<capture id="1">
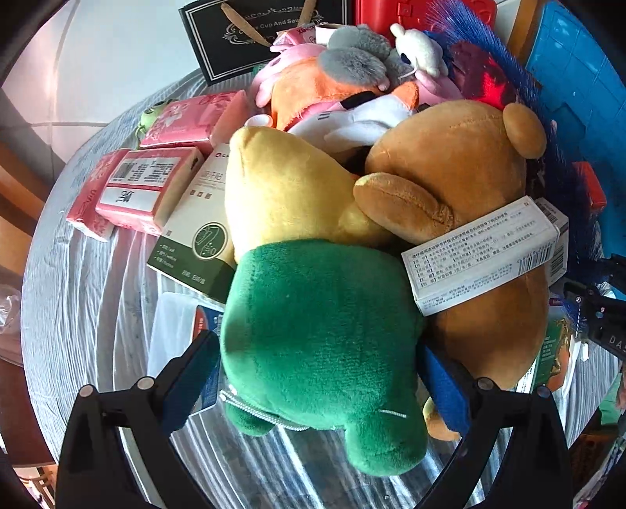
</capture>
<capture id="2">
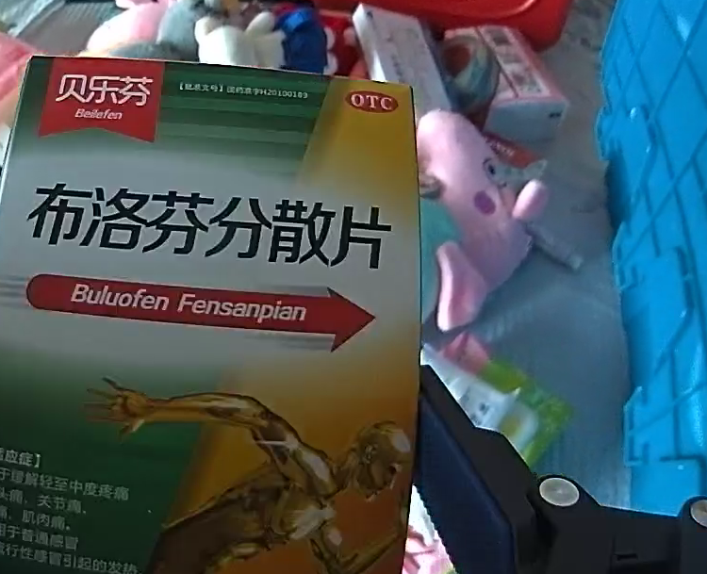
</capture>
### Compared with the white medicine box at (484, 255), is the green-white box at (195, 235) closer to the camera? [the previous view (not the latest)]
No.

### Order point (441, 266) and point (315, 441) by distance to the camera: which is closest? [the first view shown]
Point (441, 266), I think.

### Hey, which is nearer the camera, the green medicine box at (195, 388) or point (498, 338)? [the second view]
It looks like the green medicine box at (195, 388) is nearer.

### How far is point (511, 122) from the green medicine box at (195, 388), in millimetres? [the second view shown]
approx 479 millimetres

